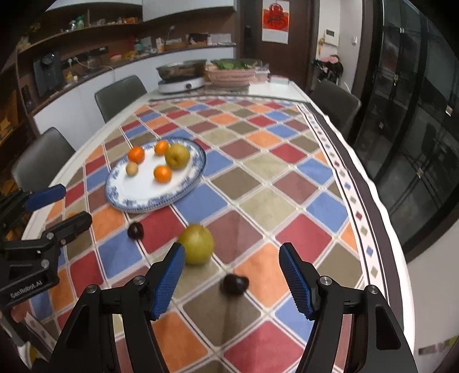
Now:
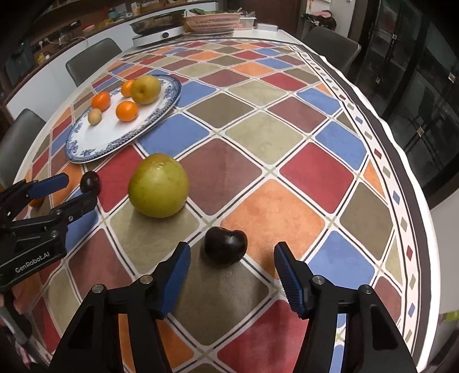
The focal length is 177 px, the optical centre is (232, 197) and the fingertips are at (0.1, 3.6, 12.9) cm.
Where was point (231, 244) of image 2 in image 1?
[239, 283]
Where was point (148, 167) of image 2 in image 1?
[191, 233]
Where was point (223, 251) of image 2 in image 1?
[234, 287]
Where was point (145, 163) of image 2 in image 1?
[190, 230]
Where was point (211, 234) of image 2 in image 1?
[227, 277]
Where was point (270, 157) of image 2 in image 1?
[270, 226]
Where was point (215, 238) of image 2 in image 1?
[229, 280]
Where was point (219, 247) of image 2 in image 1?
[231, 285]
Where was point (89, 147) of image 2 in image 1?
[130, 197]
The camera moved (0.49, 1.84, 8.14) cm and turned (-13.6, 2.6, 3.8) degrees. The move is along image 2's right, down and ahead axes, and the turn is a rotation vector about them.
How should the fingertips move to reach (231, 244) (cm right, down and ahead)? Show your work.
Same point in image 1: (239, 283)
Lens distortion: small
Corrected for the turn = (239, 283) rotated by (13.6, -2.6, -3.8) degrees = (235, 235)
Parallax in y = 235 - 244 = -9 px, too small to triangulate
Estimated depth ≈ 11.0 cm
Right of the camera = (x - centre x) * depth / focal length = (231 - 232) * 11.0 / 177 = -0.1 cm
Down from the camera = (y - centre y) * depth / focal length = (244 - 197) * 11.0 / 177 = 2.9 cm
From the fingertips = (right, down, depth) - fingertips = (-0.1, 2.9, 11.0) - (0.1, 3.6, 12.9) = (-0.2, -0.7, -1.9) cm
Would closing now pinch that exact spot? maybe
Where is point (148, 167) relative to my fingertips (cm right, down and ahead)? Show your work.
Same point in image 1: (191, 233)
Lens distortion: too large to triangulate
Estimated depth ≈ 11.1 cm
Right of the camera ≈ -5.7 cm
Down from the camera ≈ -2.1 cm
From the fingertips = (right, down, depth) - fingertips = (-5.7, -2.1, 11.1) - (0.1, 3.6, 12.9) = (-5.8, -5.7, -1.8) cm
Would closing now pinch that exact spot? no
